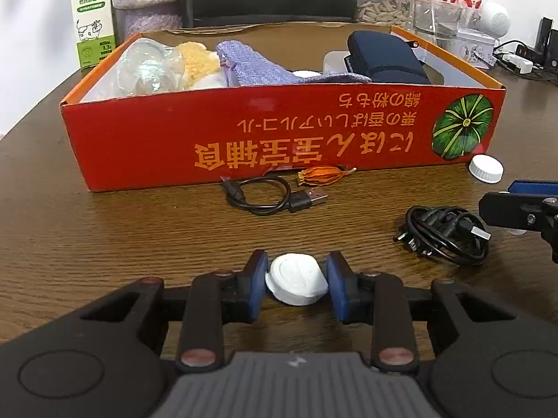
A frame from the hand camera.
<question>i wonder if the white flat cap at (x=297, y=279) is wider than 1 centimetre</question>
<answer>yes</answer>
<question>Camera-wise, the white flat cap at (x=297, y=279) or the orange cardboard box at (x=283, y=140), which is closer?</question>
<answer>the white flat cap</answer>
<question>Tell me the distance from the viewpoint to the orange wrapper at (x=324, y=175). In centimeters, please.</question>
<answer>roughly 23.2 centimetres</answer>
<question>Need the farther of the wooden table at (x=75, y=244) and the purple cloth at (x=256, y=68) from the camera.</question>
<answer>the purple cloth</answer>
